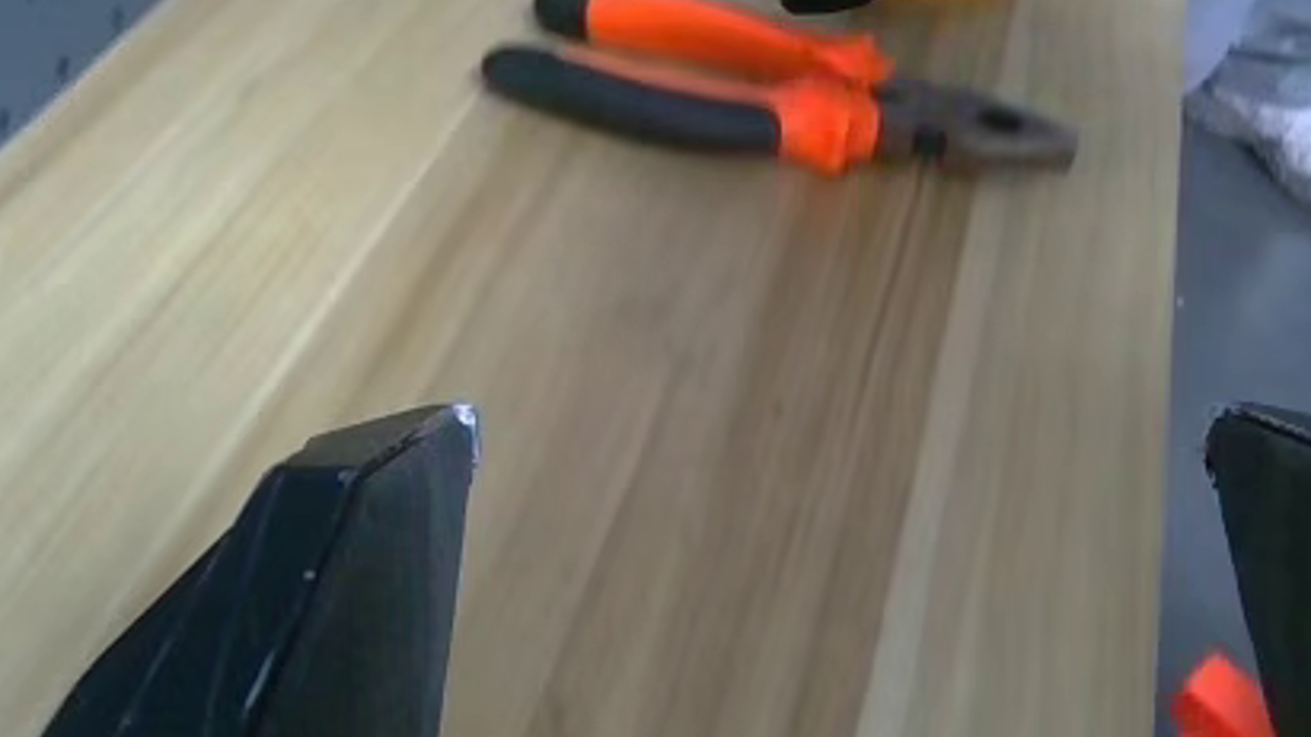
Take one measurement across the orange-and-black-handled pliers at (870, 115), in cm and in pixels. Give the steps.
Actual size ≈ 14.7 cm
Edges: (577, 44), (1066, 164)
Size in the image = √((1066 - 577)² + (164 - 44)²) = 504 px
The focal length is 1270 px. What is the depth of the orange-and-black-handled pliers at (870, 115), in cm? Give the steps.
Distance = focal length × actual size / size in the image = 1270 × 14.7 / 504 = 37.0 cm
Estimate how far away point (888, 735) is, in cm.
24.7
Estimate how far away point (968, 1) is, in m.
0.413
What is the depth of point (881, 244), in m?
0.334
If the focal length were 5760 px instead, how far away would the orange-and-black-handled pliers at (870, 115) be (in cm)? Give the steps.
Distance = focal length × actual size / size in the image = 5760 × 14.7 / 504 = 168.0 cm
